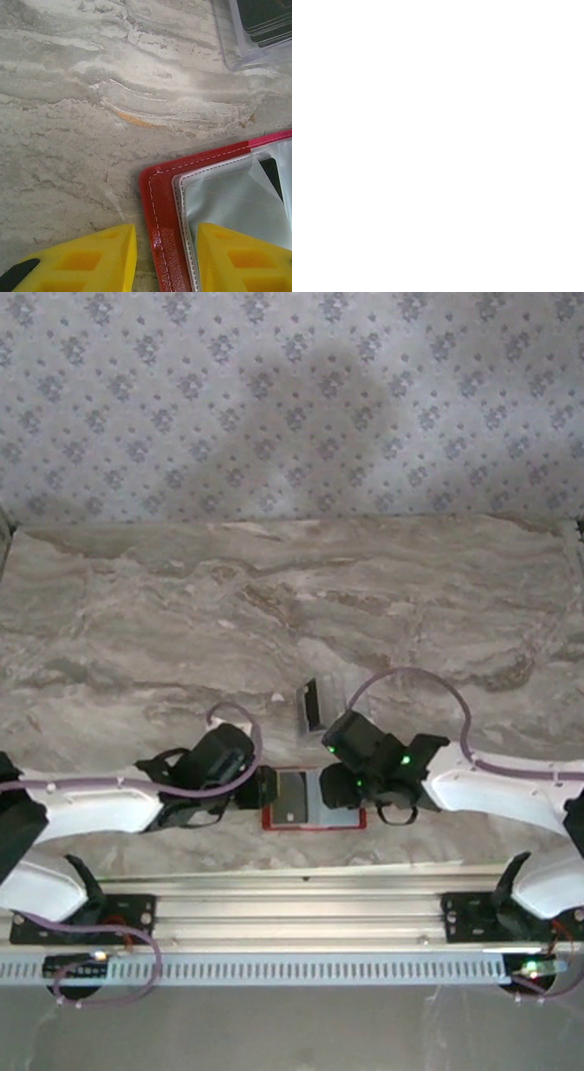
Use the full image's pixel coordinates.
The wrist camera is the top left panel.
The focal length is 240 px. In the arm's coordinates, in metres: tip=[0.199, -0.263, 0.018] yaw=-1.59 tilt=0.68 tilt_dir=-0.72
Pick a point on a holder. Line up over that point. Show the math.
Holder: at (160, 207)
Where the gripper would land: (162, 234)
Offset right in the picture ≈ -0.001 m
Offset up in the picture ≈ 0.011 m
Picture right, in the arm's axes = (cos(yaw), sin(yaw)) = (cos(-1.59), sin(-1.59)) = (-0.019, -1.000)
Picture up, in the arm's axes = (-sin(yaw), cos(yaw)) = (1.000, -0.019)
Move = offset right · picture right + offset up · picture up = -0.001 · (-0.019, -1.000) + 0.011 · (1.000, -0.019) = (0.011, 0.001) m
Target = tip + move = (0.199, -0.263) + (0.011, 0.001) = (0.210, -0.262) m
Length of the move = √(0.011² + 0.001²) = 0.011 m
Lined up to begin with (within 0.02 m)? 0.011 < 0.02, so yes
